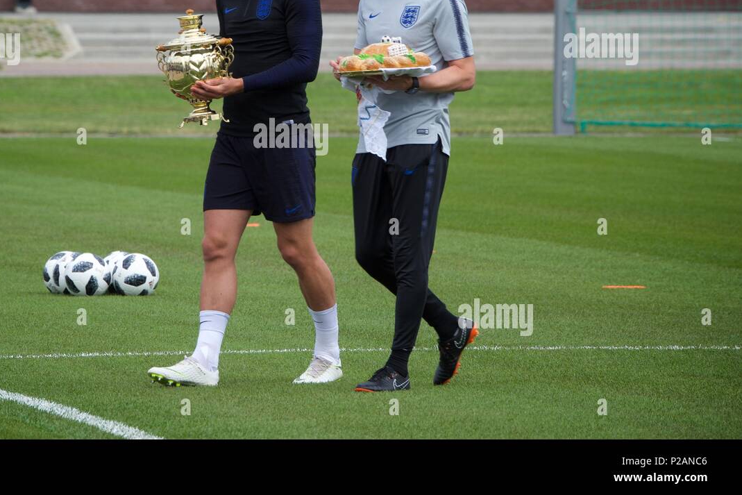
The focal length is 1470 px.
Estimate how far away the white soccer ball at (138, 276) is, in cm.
997.7
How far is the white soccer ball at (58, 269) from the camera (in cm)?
999.2
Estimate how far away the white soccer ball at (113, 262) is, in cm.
1012.5
